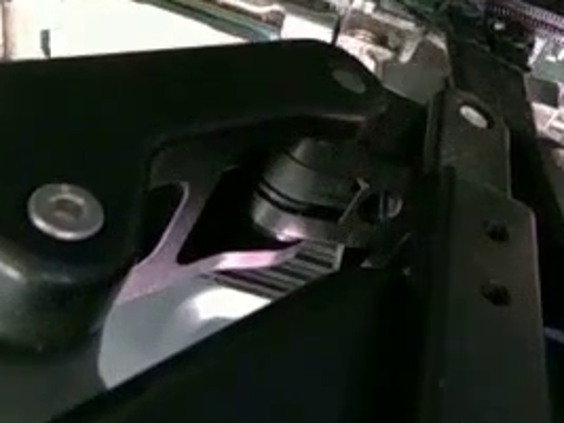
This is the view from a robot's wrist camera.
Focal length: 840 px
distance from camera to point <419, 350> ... 0.072 metres
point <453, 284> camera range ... 0.078 metres
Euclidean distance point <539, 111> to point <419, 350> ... 0.094 metres
